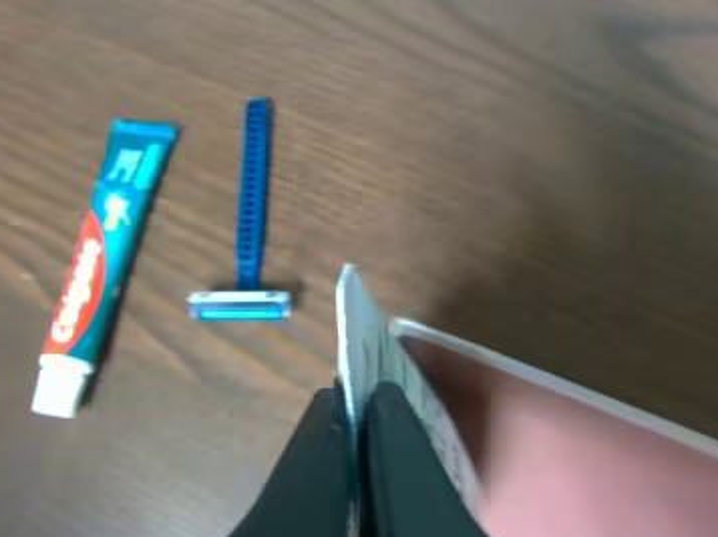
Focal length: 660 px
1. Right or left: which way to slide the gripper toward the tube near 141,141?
I'd say left.
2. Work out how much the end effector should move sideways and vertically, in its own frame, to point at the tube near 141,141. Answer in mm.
Go 110 mm left and 40 mm down.
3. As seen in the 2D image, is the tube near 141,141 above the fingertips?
Yes.
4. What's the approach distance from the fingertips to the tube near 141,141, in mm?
Around 239 mm forward.
